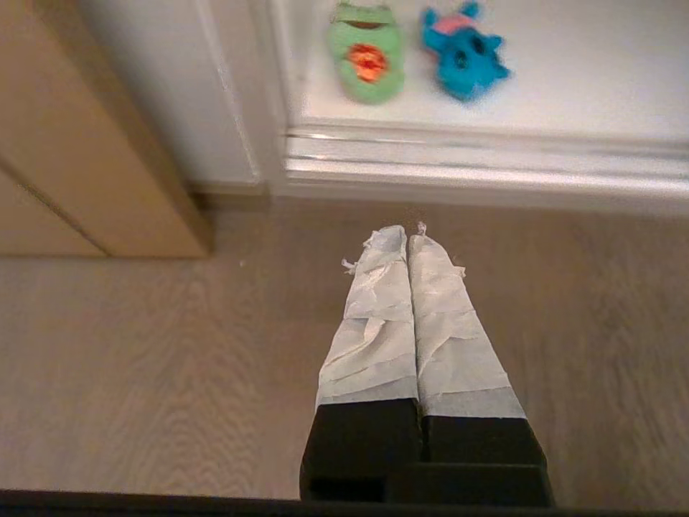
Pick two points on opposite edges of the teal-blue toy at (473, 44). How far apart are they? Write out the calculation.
Actual span ~ 10.3 cm
Opposite edges: (438, 58), (497, 35)
Span in the image = sqrt((497 - 438)**2 + (58 - 35)**2) = 63 px
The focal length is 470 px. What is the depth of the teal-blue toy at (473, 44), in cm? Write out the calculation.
Distance from the camera = focal length * actual span / span in the image = 470 * 10.3 / 63 = 76.8 cm
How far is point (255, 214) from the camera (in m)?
0.792
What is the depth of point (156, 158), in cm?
51.8
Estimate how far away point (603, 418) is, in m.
0.670
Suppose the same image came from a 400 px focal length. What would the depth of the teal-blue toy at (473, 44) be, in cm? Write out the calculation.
Distance from the camera = focal length * actual span / span in the image = 400 * 10.3 / 63 = 65.4 cm
